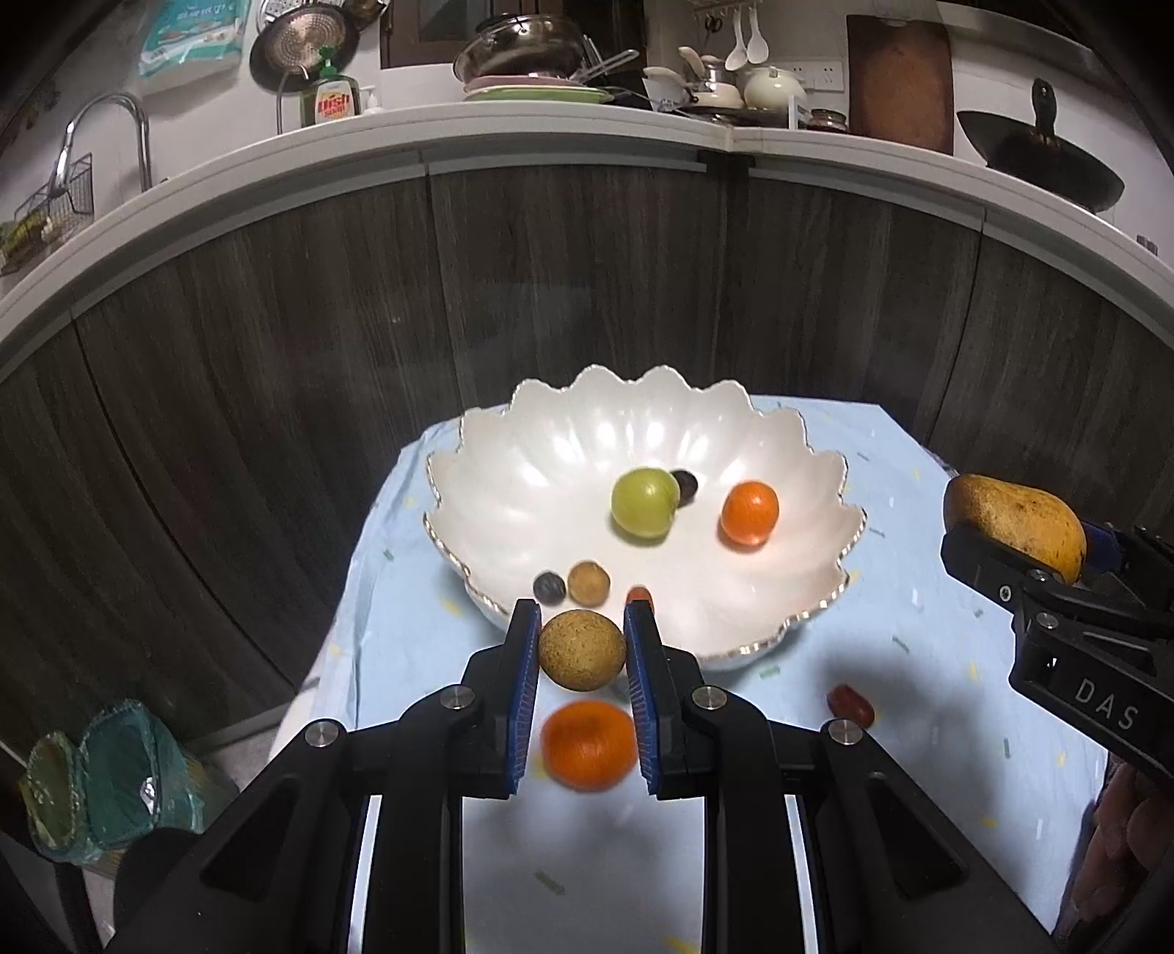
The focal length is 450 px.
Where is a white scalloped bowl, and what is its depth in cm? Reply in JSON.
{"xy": [513, 505], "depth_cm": 33.4}
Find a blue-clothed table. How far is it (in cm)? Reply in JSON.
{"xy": [916, 646], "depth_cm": 23.2}
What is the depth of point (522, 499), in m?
0.341
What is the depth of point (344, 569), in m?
0.531
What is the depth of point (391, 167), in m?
0.319
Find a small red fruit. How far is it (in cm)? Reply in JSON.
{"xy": [849, 702], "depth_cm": 20.1}
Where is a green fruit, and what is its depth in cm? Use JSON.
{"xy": [644, 503], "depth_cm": 29.2}
